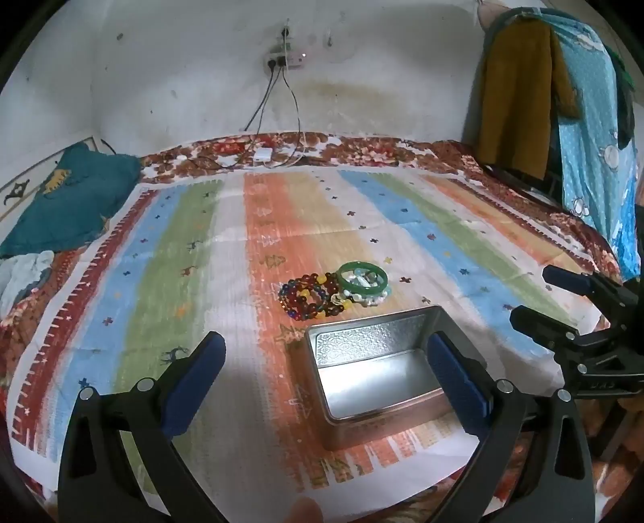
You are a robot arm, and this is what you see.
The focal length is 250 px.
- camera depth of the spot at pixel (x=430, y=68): 924mm
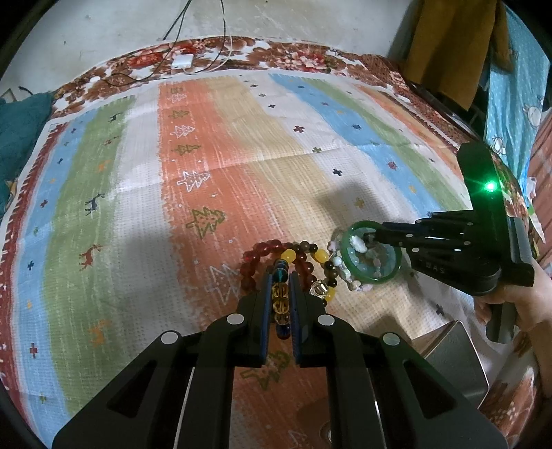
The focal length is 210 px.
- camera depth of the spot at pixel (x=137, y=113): 316mm
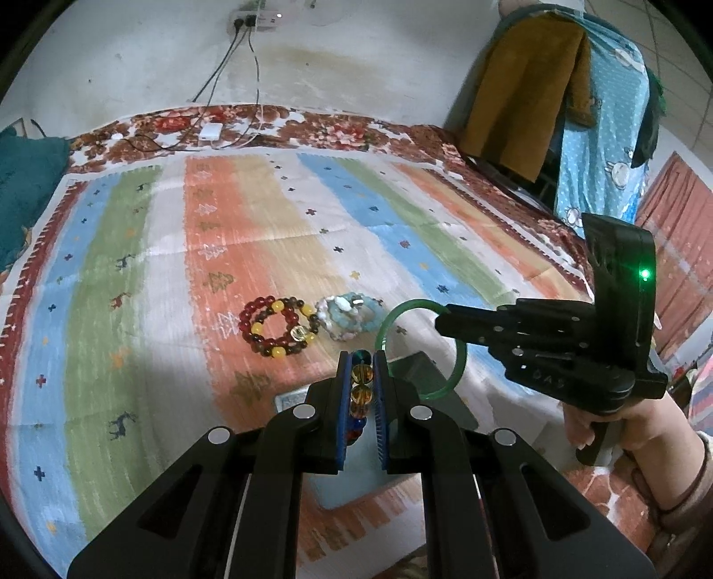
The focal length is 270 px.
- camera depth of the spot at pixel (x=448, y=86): 1074mm
